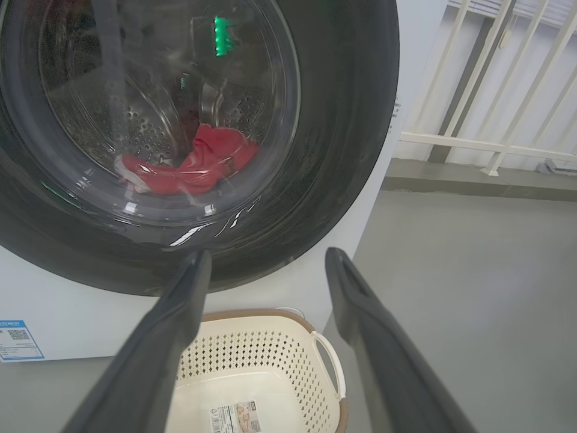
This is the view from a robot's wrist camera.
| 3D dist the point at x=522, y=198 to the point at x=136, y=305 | 162.3 cm. |
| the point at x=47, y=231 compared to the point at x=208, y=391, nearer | The point at x=47, y=231. |
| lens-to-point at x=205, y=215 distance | 39.1 cm. |
